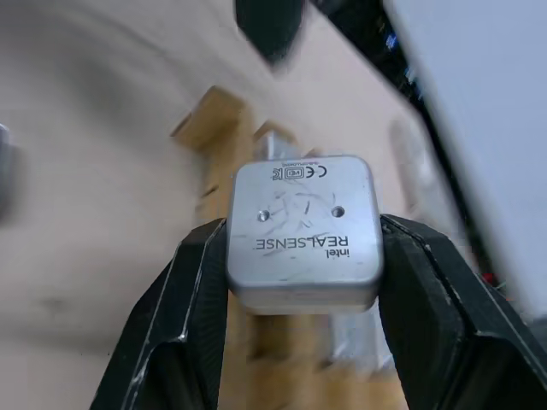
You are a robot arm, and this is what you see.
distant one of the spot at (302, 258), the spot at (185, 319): spot at (302, 258)
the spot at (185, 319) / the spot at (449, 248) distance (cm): 5.6
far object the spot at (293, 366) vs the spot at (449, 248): spot at (293, 366)
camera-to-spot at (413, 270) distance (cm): 6.9
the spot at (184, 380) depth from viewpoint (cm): 6.2
